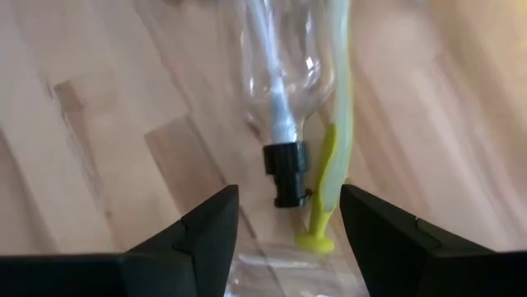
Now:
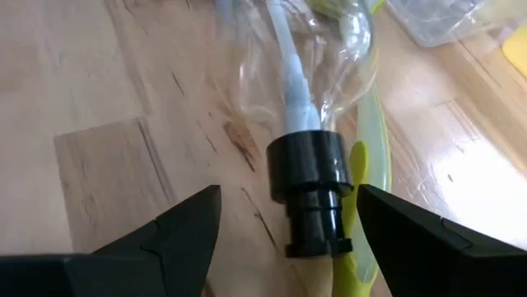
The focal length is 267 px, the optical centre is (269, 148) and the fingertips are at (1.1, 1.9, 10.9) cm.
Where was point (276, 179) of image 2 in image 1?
[268, 166]
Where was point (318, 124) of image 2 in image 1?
[292, 137]
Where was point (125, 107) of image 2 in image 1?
[177, 107]
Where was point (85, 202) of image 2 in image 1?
[169, 173]
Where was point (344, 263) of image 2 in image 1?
[317, 203]
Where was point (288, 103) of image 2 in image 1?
[274, 122]
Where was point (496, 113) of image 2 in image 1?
[477, 64]
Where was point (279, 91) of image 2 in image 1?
[270, 109]
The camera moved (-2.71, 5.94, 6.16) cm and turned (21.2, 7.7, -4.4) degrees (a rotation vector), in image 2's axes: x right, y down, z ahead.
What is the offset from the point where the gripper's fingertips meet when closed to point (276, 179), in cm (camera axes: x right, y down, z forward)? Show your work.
In image 1: (268, 166)
Lens distortion: small
Corrected for the turn = (268, 166) rotated by (-21.2, -7.7, 4.4) degrees = (224, 272)
Shift in y = 272 - 179 = 93 px
Pixels from centre = 272 - 148 = 124 px
Depth = (focal length * move down - pixels from centre * move ahead) / shift = (267 * 5.94 - 124 * 6.16) / 93 = (1585.98 - 763.84) / 93 = 822.14 / 93 = 8.8 cm
Right of the camera = (x - centre x) * depth / focal length = (276 - 269) * 8.8 / 267 = 0.2 cm
Down from the camera = (y - centre y) * depth / focal length = (179 - 148) * 8.8 / 267 = 1.0 cm
Offset = (right, down, depth) - fingertips = (0.2, 1.0, 8.8) - (1.1, 1.9, 10.9) = (-0.9, -0.9, -2.1) cm
Would the fingertips close on that exact spot? maybe
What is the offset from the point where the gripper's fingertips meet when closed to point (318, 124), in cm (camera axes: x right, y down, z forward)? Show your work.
In image 1: (292, 137)
Lens distortion: small
Corrected for the turn = (292, 137) rotated by (-21.2, -7.7, 4.4) degrees = (253, 240)
Shift in y = 240 - 124 = 116 px
Pixels from centre = 240 - 148 = 92 px
Depth = (focal length * move down - pixels from centre * move ahead) / shift = (267 * 5.94 - 92 * 6.16) / 116 = (1585.98 - 566.72) / 116 = 1019.26 / 116 = 8.8 cm
Right of the camera = (x - centre x) * depth / focal length = (318 - 269) * 8.8 / 267 = 1.6 cm
Down from the camera = (y - centre y) * depth / focal length = (124 - 148) * 8.8 / 267 = -0.8 cm
Offset = (right, down, depth) - fingertips = (1.6, -0.8, 8.8) - (1.1, 1.9, 10.9) = (0.5, -2.7, -2.1) cm
Would the fingertips close on that exact spot? no
